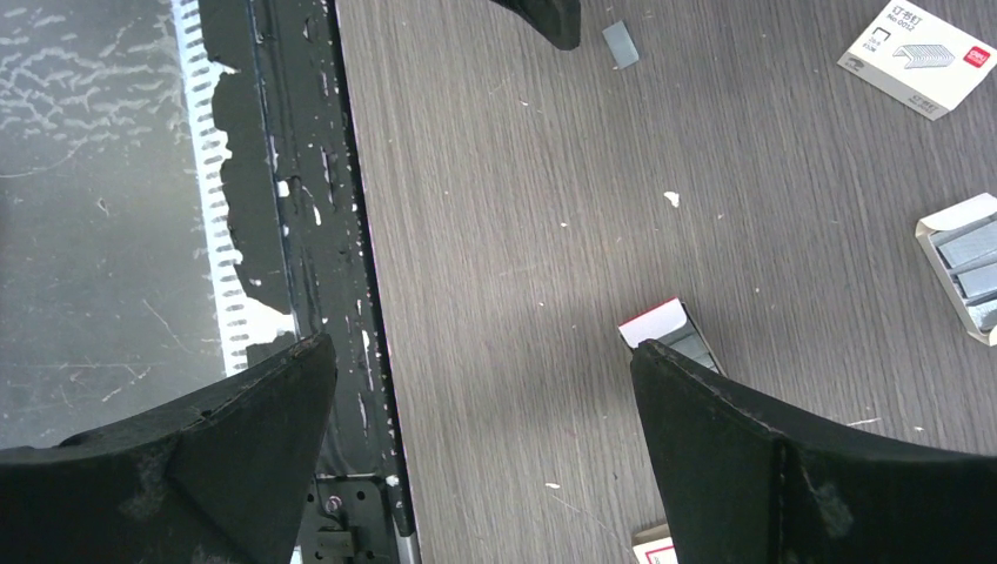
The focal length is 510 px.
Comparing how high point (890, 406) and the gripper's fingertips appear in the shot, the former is lower.
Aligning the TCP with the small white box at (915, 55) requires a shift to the right.
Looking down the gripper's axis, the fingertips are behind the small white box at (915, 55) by 15 centimetres.
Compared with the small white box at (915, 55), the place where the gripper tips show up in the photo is lower.
